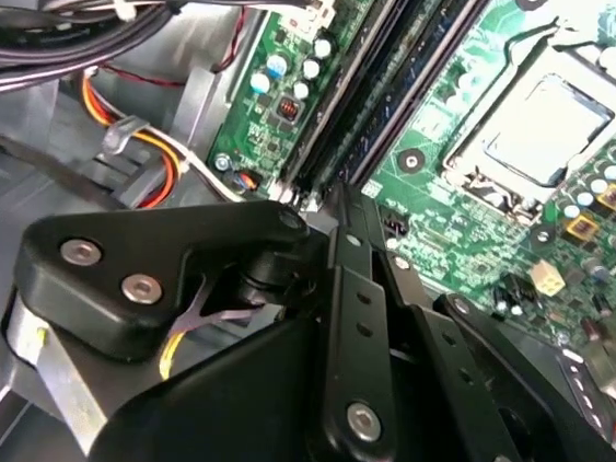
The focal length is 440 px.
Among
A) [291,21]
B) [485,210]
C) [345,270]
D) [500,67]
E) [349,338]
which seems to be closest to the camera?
[349,338]

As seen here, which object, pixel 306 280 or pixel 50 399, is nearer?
pixel 50 399

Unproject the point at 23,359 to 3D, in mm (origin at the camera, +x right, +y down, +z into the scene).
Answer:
(-54, 24, 82)

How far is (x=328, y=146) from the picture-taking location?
0.603 feet

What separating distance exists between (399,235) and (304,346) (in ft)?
0.427

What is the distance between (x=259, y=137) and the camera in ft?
0.635

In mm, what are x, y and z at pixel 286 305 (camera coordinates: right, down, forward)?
(-6, 20, 114)

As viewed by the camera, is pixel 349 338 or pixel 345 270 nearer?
pixel 349 338

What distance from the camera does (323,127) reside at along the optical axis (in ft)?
0.562

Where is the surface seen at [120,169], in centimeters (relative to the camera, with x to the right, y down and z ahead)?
(-9.2, -3.0, 21.5)

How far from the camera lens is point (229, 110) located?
196mm

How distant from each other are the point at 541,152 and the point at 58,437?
9.17 inches

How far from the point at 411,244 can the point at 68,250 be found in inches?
6.63

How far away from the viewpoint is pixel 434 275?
0.736ft

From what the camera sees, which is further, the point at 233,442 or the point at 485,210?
the point at 485,210

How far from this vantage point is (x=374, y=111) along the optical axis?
0.574ft

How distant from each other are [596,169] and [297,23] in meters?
0.137

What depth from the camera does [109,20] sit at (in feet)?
0.412

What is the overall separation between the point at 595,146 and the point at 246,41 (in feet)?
0.489

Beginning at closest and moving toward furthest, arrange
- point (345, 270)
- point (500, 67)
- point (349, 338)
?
point (349, 338)
point (345, 270)
point (500, 67)

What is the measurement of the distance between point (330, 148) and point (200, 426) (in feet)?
0.464

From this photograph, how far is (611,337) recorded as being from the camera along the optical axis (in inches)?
8.72

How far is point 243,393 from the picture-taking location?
0.068 m
